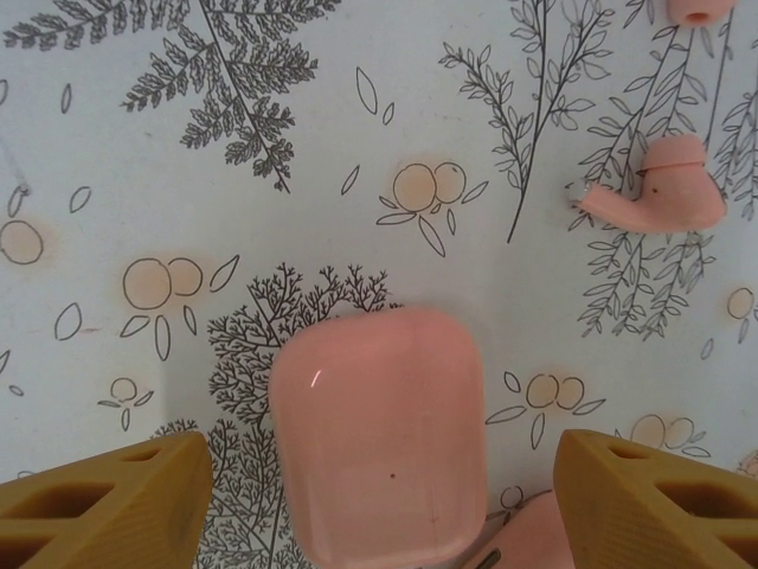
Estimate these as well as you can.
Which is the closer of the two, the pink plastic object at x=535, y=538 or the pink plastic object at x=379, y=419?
The pink plastic object at x=379, y=419.

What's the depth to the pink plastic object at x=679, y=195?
Approx. 10.0 cm.

